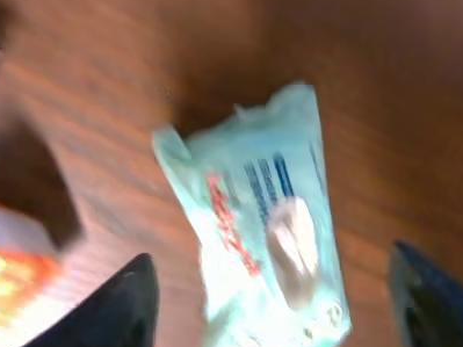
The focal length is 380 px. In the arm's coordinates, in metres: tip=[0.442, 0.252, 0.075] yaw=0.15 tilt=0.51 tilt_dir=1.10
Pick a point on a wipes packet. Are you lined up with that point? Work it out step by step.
Wipes packet: pixel (263, 228)
Where the gripper would land: (216, 226)
Gap right in the picture ≈ 0.019 m
Gap up in the picture ≈ -0.001 m
Picture right, in the arm's axes = (cos(yaw), sin(yaw)) = (cos(0.15), sin(0.15)) = (0.989, 0.149)
Picture up, in the arm's axes = (-sin(yaw), cos(yaw)) = (-0.149, 0.989)
Move = gap right × picture right + gap up × picture up = 0.019 × (0.989, 0.149) + (-0.001) × (-0.149, 0.989) = (0.019, 0.002) m
New position = tip + move = (0.442, 0.252) + (0.019, 0.002) = (0.461, 0.254) m
Distance to move = √(0.019² + 0.002²) = 0.019 m
Lined up (within 0.02 m)? 0.019 < 0.02, so yes
